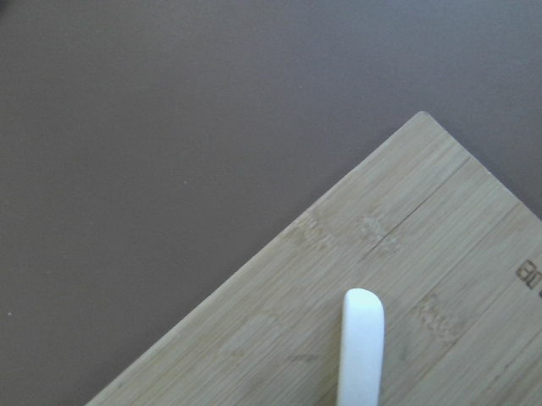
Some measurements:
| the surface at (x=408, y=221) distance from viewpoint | 18 cm |
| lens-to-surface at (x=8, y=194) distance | 20 cm |
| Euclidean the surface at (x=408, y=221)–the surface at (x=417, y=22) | 12 cm |
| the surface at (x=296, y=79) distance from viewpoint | 22 cm |
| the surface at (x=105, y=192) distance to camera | 20 cm |
